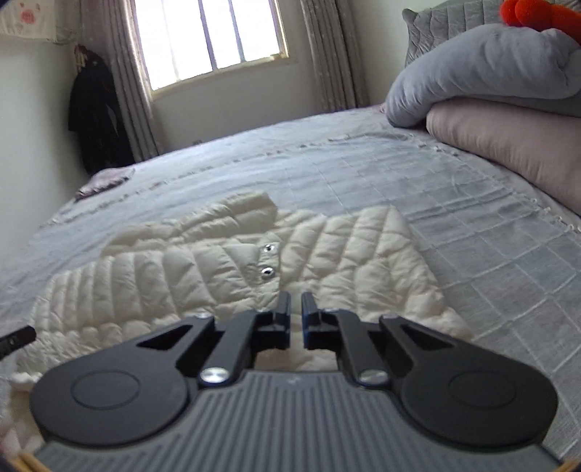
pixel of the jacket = (x=218, y=276)
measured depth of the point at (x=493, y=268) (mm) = 238
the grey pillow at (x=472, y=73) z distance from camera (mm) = 397
